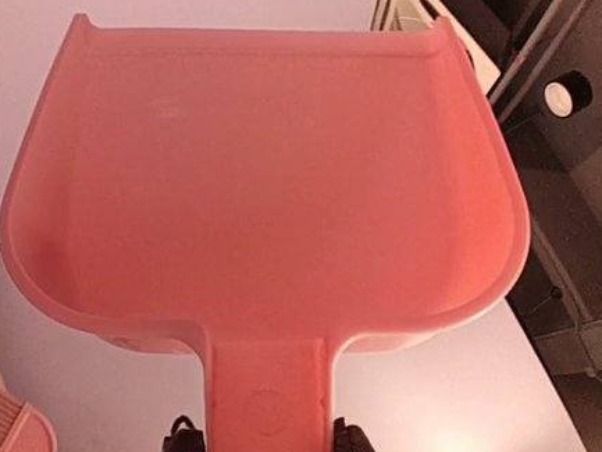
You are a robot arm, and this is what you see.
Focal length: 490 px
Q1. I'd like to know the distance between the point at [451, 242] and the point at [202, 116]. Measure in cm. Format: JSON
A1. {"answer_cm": 9.4}

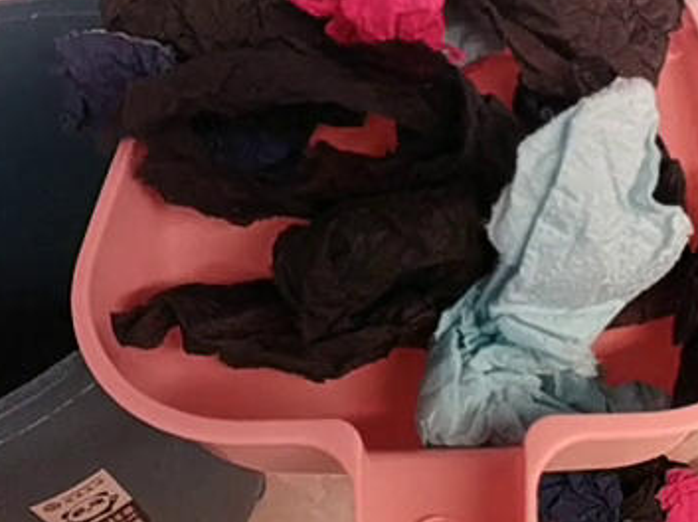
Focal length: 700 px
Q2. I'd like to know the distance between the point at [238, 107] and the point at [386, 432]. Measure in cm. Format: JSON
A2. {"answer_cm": 6.6}

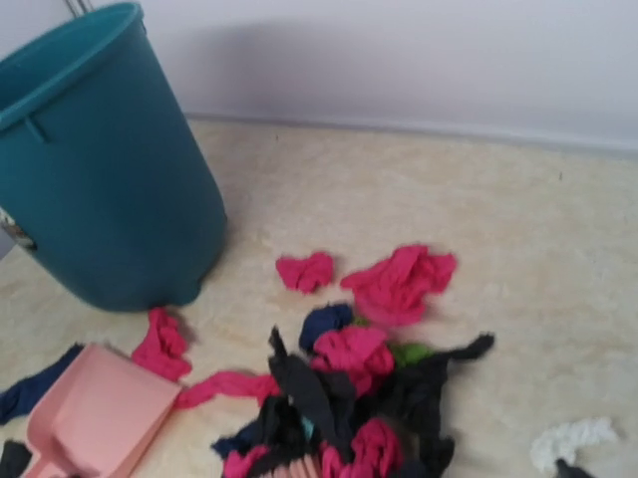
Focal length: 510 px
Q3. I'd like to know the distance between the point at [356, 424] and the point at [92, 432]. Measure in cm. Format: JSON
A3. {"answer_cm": 27.8}

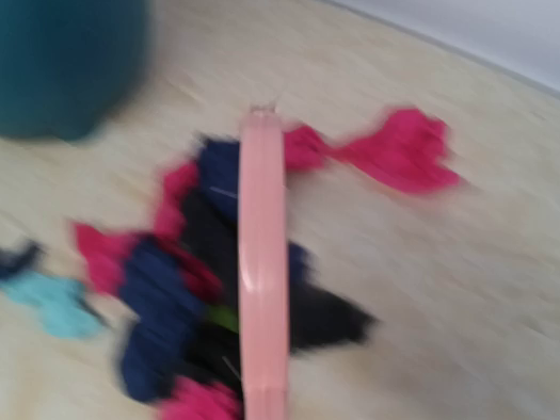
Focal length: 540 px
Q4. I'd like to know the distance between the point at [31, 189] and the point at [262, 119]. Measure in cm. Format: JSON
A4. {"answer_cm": 34.2}

